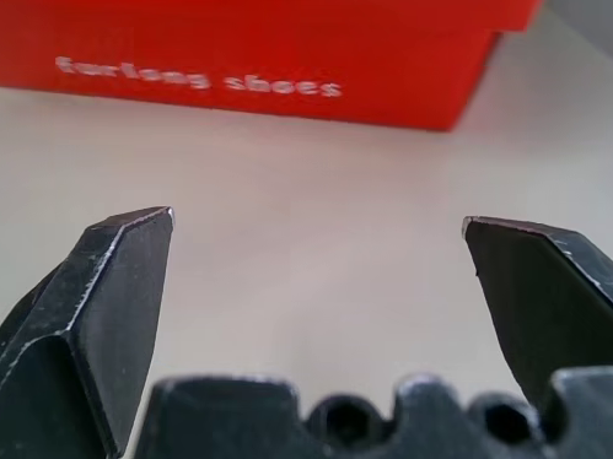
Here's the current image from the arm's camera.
[request] I need to know which of the spot at pixel (464, 15) and the spot at pixel (520, 363) is farther from the camera. Format: JSON
[reply] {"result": "spot at pixel (464, 15)"}
[request] I need to know which of the closed shoebox located at (229, 14) and the spot at pixel (479, 145) is farther from the camera. Format: JSON
[reply] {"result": "spot at pixel (479, 145)"}
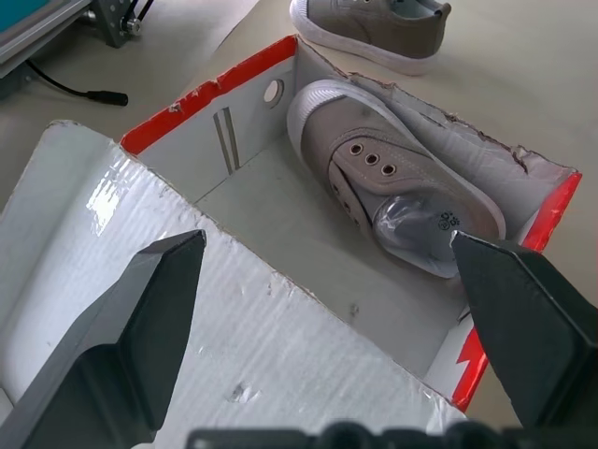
[request] I need to know which of the spot at pixel (236, 333) and the box located at (313, 253) is farther from the camera. Format: JSON
[reply] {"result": "box located at (313, 253)"}
[request] I need to know which of the spot at pixel (220, 131) and the spot at pixel (277, 302) is farther from the camera. Format: JSON
[reply] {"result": "spot at pixel (220, 131)"}
